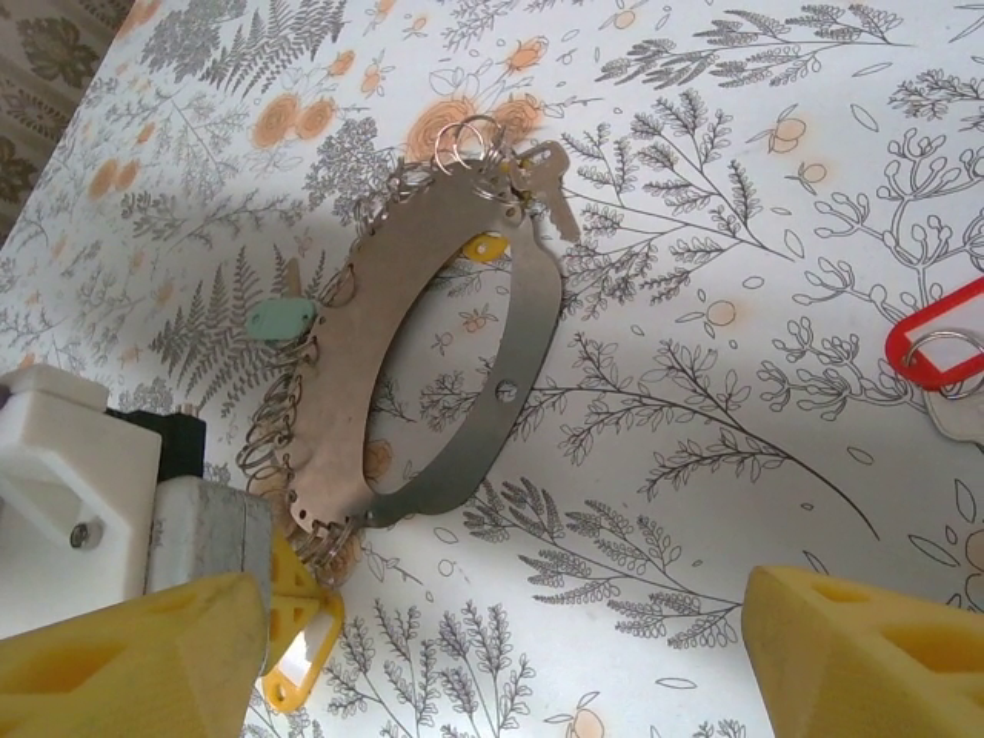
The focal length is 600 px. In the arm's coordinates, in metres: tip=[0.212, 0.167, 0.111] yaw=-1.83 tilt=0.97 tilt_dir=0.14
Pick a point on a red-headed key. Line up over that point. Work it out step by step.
Red-headed key: pixel (934, 342)
Going straight down, the gripper lands at: (674, 613)
Error right in the image: about 0.080 m
Error up in the image: about 0.064 m
Image right, in the arm's axes = (cos(yaw), sin(yaw)) = (cos(-1.83), sin(-1.83)) = (-0.256, -0.967)
Image up, in the arm's axes = (-sin(yaw), cos(yaw)) = (0.967, -0.256)
Move = error right * image right + error up * image up = 0.080 * (-0.256, -0.967) + 0.064 * (0.967, -0.256) = (0.041, -0.094) m
Target = tip + move = (0.212, 0.167) + (0.041, -0.094) = (0.253, 0.073) m
Length of the move = sqrt(0.041^2 + (-0.094)^2) = 0.103 m
Lined up before moving (within 0.02 m)? 0.103 >= 0.02, so no
